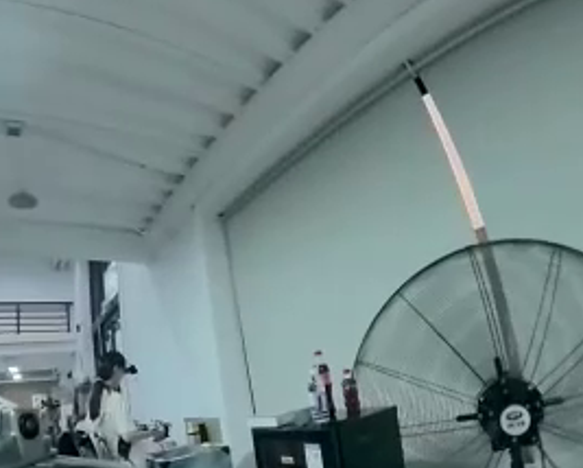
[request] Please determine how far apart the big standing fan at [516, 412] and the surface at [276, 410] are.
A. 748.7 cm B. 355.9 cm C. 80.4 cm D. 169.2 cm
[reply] D
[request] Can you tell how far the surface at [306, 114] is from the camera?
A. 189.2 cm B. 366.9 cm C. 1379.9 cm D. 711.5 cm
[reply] A
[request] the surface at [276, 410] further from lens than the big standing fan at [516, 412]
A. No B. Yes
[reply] B
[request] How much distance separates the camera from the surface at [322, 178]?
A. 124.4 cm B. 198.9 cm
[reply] B
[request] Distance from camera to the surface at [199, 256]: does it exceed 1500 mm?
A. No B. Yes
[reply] B
